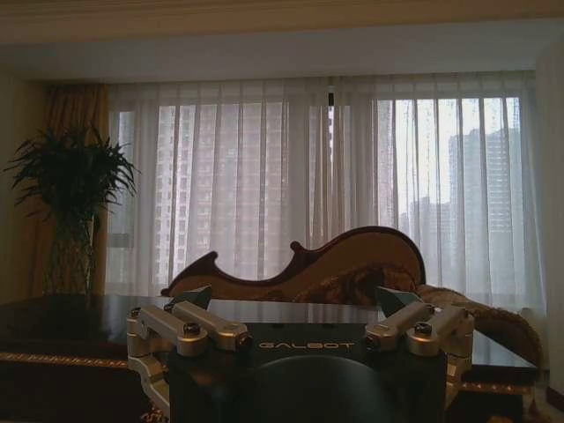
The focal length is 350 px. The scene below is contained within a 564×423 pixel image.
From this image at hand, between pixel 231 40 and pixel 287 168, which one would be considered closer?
pixel 231 40

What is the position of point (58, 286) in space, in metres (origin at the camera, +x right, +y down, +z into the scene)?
(-1.452, 0.485, 2.245)

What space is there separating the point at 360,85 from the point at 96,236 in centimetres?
258.6

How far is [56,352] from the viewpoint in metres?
0.587

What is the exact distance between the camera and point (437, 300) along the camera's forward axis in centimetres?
163.5

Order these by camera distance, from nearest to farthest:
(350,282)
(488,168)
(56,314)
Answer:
(56,314), (350,282), (488,168)

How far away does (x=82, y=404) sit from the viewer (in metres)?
0.574

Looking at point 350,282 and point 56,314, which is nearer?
point 56,314

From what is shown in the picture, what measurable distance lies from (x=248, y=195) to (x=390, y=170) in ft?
3.940

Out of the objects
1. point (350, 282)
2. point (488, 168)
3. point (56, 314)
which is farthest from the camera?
point (488, 168)

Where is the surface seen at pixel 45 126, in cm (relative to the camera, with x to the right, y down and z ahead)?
(-201.6, -74.9, 294.0)

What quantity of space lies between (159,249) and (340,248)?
63.37 inches

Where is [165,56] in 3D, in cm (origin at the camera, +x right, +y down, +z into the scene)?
(-80.7, -110.8, 242.2)

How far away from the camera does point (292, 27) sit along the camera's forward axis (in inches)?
80.54

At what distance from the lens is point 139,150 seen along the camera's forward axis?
304.8 centimetres

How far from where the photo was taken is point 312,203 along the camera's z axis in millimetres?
2867

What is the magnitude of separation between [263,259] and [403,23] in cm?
192.6

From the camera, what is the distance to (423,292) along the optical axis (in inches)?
72.84

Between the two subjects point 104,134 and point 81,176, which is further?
point 104,134

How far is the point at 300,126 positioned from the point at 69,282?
208.1 centimetres

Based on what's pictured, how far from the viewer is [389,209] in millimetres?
2813

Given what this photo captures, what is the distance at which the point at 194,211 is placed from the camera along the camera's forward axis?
116.21 inches

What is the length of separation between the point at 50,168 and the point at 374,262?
208.5 centimetres
